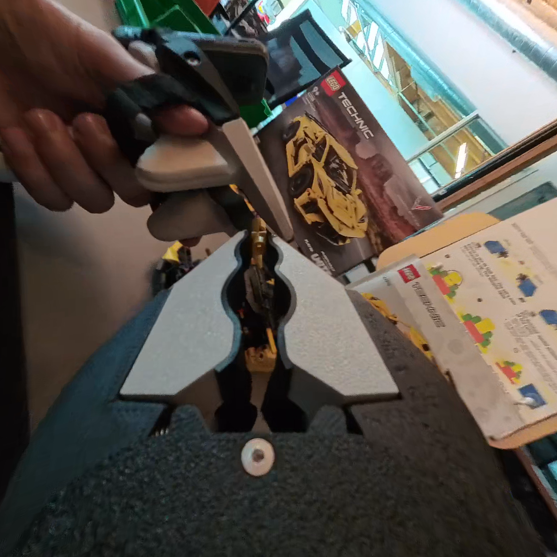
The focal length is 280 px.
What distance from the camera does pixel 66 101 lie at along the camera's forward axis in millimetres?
141

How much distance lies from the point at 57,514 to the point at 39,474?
0.47 inches

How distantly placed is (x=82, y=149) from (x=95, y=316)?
0.10 metres

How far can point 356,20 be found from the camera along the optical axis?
4769 millimetres

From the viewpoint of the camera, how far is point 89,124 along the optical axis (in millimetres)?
129

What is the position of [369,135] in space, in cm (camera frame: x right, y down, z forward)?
(18.0, -28.8, 55.5)

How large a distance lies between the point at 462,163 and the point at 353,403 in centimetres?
502.8

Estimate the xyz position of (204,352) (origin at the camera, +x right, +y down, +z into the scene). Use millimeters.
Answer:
(-20, 19, 73)

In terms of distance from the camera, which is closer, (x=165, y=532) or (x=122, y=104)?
(x=165, y=532)

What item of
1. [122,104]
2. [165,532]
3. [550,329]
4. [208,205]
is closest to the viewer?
[165,532]

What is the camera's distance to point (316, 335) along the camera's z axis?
0.264ft

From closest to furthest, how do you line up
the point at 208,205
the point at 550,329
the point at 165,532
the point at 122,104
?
the point at 165,532, the point at 122,104, the point at 208,205, the point at 550,329

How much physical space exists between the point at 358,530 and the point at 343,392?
25mm

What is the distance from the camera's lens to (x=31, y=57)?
0.406 ft

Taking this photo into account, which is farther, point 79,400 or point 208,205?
point 208,205

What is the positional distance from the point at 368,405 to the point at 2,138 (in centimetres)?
18.9

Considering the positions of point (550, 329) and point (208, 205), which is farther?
point (550, 329)

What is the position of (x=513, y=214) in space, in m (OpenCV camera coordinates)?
(2.675, -0.739, 3.315)

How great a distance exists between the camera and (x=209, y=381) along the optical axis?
0.07 m

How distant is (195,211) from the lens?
0.17 m

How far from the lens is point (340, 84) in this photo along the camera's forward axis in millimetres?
566

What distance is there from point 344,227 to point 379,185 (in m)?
0.10

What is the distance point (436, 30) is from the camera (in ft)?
11.93
